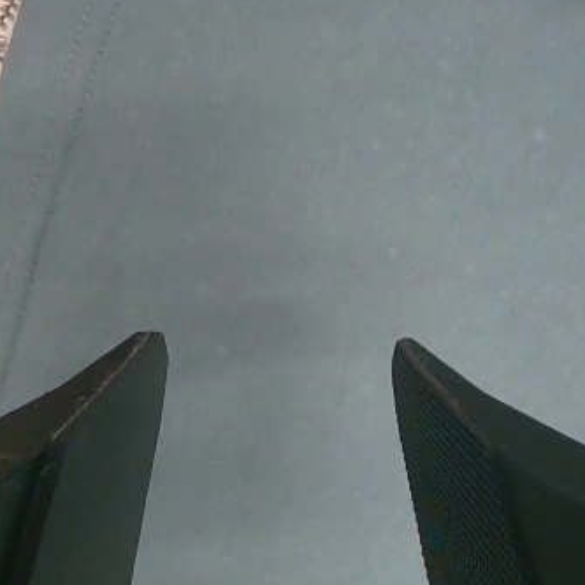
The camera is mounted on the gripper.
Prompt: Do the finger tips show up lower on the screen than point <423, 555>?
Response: No.

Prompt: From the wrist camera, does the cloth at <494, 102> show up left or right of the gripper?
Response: Right.

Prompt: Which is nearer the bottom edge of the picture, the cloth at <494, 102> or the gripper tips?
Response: The gripper tips.

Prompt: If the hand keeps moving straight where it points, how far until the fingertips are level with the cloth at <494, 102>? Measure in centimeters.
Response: Roughly 7.6 cm.

